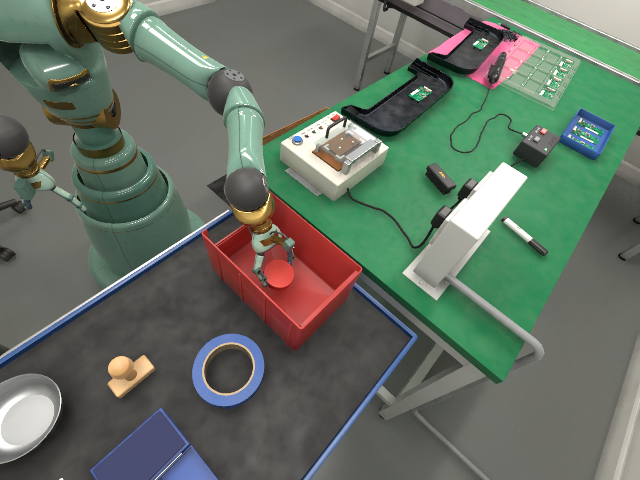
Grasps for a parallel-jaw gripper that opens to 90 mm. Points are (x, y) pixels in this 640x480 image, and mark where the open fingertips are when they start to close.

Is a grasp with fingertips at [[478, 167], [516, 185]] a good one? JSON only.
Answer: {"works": false, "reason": "finger_hits_object"}

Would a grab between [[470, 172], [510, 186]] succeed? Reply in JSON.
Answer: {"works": false, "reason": "finger_hits_object"}

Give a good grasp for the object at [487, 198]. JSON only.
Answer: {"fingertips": [[464, 197], [500, 220]]}

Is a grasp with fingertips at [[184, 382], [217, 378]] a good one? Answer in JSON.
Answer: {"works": true}

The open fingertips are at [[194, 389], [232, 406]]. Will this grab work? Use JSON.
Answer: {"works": false, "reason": "too_narrow"}

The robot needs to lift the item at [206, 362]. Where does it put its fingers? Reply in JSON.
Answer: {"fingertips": [[188, 388], [214, 377]]}

